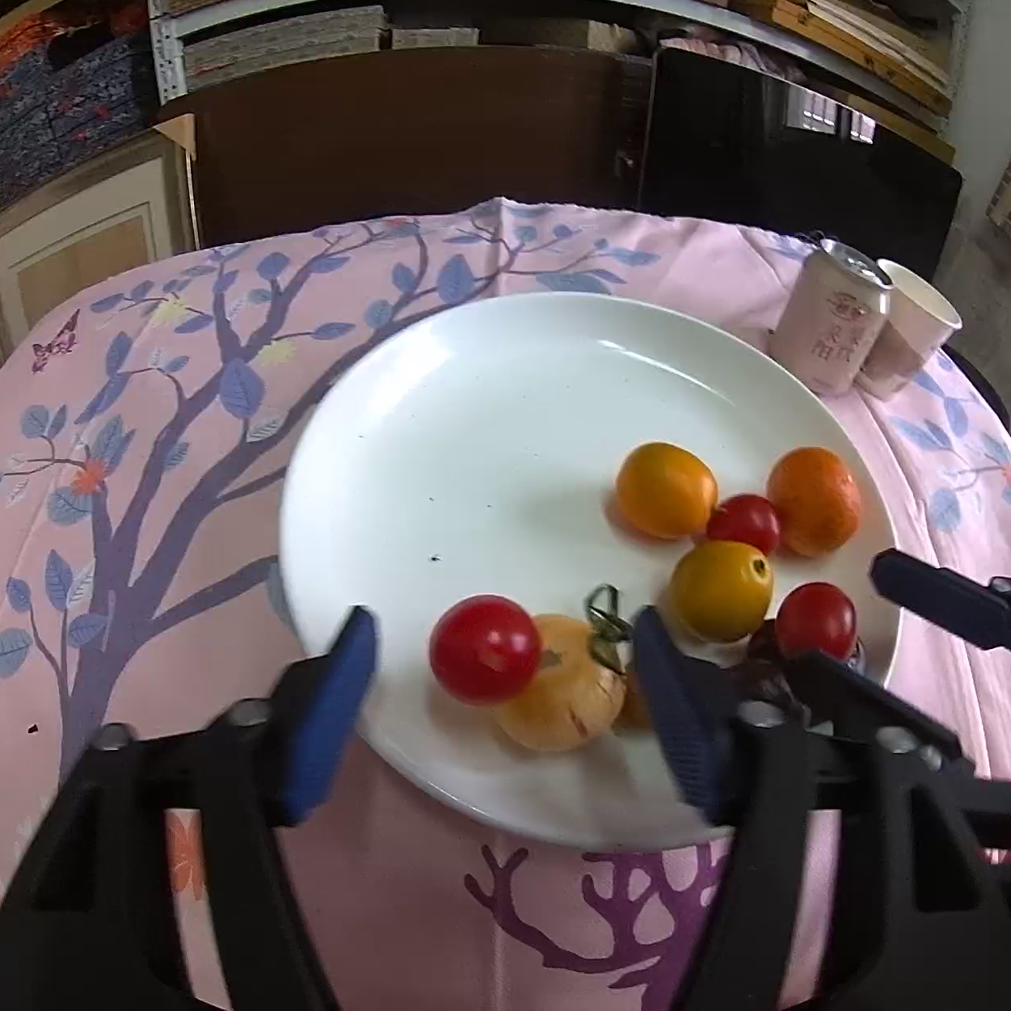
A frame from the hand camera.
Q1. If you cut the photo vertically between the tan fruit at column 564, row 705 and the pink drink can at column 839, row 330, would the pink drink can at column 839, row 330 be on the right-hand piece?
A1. yes

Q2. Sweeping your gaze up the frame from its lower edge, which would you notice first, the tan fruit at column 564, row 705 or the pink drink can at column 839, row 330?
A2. the tan fruit

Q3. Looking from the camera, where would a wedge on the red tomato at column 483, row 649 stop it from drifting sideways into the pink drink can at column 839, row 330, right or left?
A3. right

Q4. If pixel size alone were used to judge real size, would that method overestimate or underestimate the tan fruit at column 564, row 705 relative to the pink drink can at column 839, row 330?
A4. overestimate

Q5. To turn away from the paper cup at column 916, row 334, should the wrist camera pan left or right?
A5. left

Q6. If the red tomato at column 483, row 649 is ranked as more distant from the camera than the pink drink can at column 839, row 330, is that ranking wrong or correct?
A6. wrong

